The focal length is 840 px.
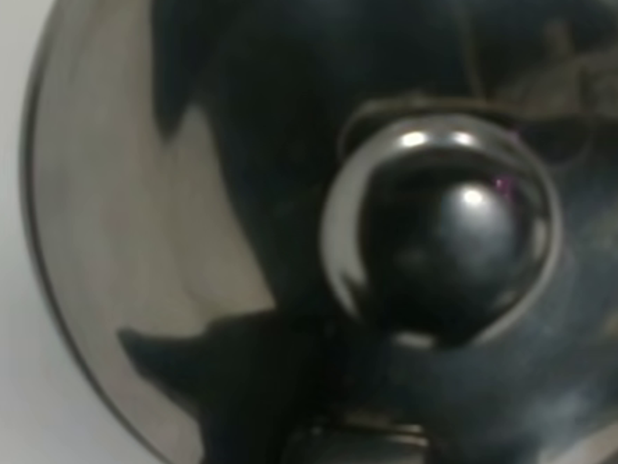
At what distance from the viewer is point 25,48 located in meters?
0.301

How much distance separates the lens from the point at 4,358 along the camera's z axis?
0.322 m

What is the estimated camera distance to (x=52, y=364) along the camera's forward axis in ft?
1.029

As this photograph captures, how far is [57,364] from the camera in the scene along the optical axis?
0.313 metres

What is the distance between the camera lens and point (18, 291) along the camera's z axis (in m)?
0.316
